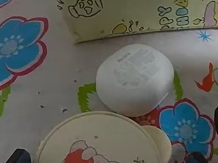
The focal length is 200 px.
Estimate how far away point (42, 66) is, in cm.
15.4
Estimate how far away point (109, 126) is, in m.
0.12
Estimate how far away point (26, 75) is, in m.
0.15
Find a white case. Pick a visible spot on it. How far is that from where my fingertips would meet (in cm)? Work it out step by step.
Where the fingertips would meet: at (106, 147), depth ≈ 13.1 cm
White case: at (134, 76), depth ≈ 12.3 cm
Forward = object depth − fingertip depth = 12.3 − 13.1 = -0.8 cm
Right of the fingertips ≈ 1.8 cm
Down from the fingertips ≈ -4.7 cm
Distance = √(forward² + right² + down²) = √((-0.8)² + 1.8² + (-4.7)²) = 5.1 cm
